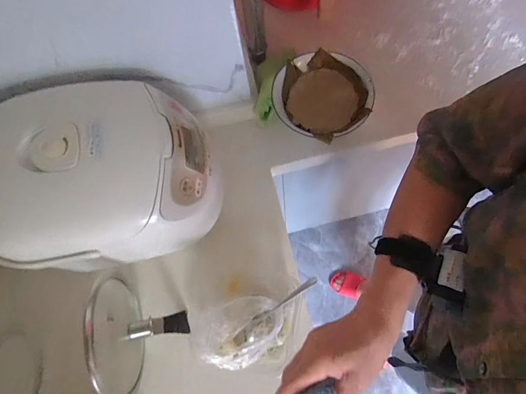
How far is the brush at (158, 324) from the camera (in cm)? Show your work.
Edge pixels: (126, 332), (189, 322)
Physical size parallel to the image plane ≈ 10.2 cm
Apparent size = √((189 − 126)² + (332 − 322)²) = 64 px
Focal length ≈ 330 px
Depth = focal length × physical size ÷ apparent size = 330 × 10.2 ÷ 64 = 52.6 cm
